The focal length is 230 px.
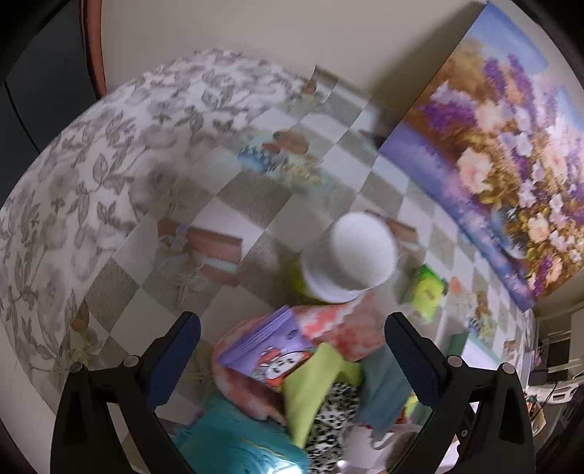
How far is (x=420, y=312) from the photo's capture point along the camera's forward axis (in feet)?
0.756

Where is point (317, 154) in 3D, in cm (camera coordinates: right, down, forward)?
(3.8, -13.7, 29.6)

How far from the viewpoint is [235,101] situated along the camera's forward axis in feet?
0.981

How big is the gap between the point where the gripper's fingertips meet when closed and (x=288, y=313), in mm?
24

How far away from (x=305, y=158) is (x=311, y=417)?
296mm

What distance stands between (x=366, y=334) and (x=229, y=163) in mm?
256

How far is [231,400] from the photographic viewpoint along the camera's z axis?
0.139m

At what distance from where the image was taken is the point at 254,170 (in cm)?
26.0

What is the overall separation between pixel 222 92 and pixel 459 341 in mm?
543

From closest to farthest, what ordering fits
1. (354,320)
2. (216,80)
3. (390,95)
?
(354,320)
(216,80)
(390,95)

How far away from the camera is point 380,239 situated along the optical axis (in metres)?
0.143

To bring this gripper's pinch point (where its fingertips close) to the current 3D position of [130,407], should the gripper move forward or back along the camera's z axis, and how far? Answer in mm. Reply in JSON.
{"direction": "back", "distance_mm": 90}

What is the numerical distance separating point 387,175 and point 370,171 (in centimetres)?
3.4

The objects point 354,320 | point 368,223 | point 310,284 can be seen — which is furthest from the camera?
point 354,320

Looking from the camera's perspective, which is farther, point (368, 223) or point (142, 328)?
point (142, 328)

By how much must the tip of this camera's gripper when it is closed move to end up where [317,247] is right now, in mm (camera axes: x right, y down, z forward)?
(18, -37, 22)

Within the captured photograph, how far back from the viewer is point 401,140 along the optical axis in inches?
12.04

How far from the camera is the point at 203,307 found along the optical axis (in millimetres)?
196

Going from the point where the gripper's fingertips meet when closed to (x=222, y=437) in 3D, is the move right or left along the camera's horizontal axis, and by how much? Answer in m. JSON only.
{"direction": "left", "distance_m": 0.039}

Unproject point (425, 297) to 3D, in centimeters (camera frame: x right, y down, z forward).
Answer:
(16.6, 5.8, 23.6)

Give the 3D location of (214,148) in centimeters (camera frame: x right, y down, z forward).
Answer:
(-9.9, -13.2, 25.6)

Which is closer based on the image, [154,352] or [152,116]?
[154,352]

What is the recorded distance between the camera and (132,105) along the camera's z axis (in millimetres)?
250

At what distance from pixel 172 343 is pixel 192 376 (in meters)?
0.130

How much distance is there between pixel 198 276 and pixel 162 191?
0.110 metres

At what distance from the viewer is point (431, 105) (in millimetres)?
241

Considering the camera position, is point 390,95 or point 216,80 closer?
point 216,80
